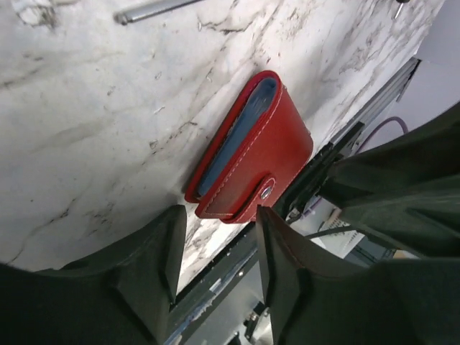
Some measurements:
When the thin metal rod @ [142, 11] is moved over to the screwdriver @ [398, 11], does it end up farther from the camera or closer to it?
Answer: Farther.
Left or right: which way does the thin metal rod @ [142, 11] travel to reach the screwdriver @ [398, 11] in this shot?
Answer: Right.
